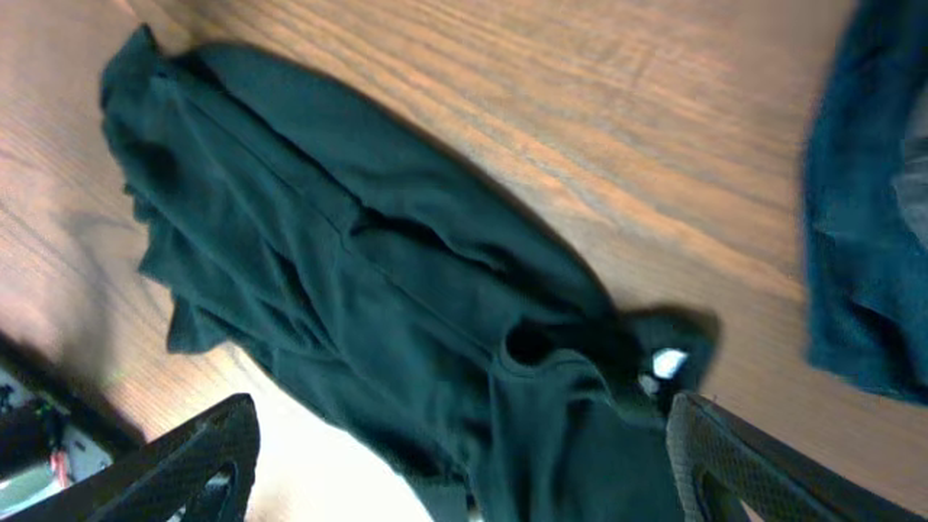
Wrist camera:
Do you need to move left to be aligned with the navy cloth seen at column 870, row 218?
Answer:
no
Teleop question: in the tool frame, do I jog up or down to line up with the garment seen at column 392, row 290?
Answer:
It's down in the gripper's frame.
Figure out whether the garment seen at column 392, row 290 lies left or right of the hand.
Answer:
Left, that's it.
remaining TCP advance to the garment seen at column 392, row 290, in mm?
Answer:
Close to 211mm.
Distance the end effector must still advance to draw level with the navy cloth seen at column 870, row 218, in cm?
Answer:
The navy cloth seen at column 870, row 218 is 14.1cm ahead.
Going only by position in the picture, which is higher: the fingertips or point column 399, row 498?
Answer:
The fingertips are higher in the picture.
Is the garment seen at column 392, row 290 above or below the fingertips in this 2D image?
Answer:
The garment seen at column 392, row 290 appears above the fingertips in the 2D image.
